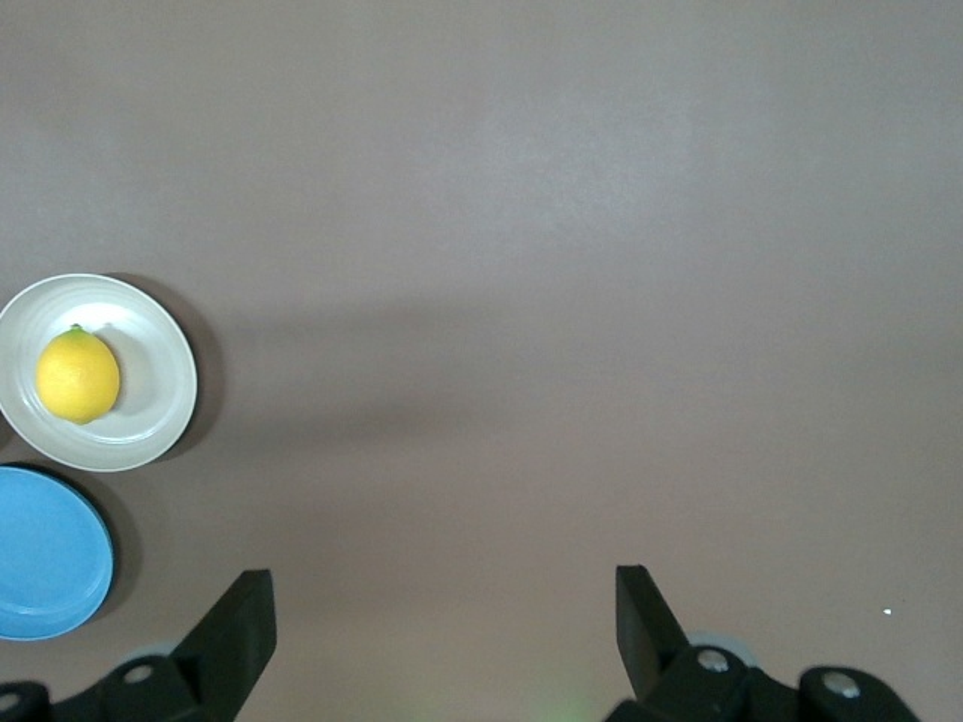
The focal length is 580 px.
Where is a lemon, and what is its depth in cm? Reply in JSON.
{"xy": [77, 375], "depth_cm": 51.8}
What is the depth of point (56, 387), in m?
0.513
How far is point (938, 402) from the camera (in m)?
0.604
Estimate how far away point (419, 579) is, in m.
0.640
